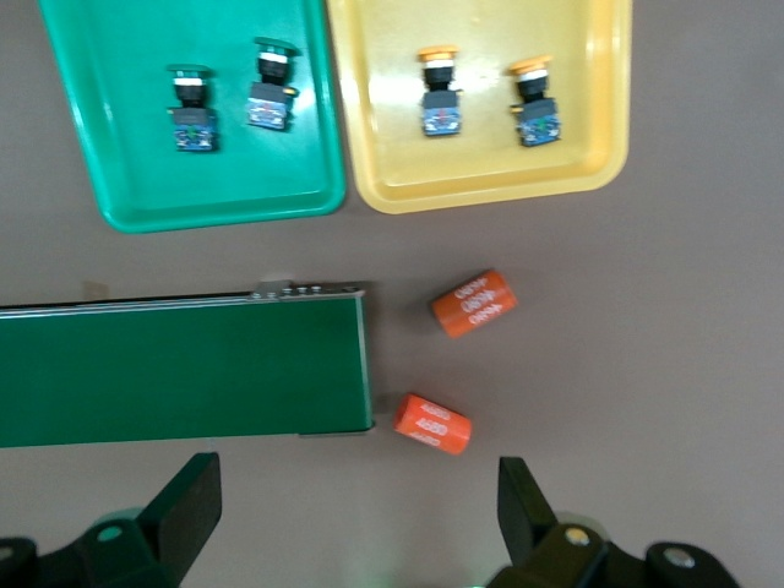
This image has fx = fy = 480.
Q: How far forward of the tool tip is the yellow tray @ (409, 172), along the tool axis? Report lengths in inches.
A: The yellow tray @ (409, 172) is 13.6in ahead.
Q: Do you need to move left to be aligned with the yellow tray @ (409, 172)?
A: No
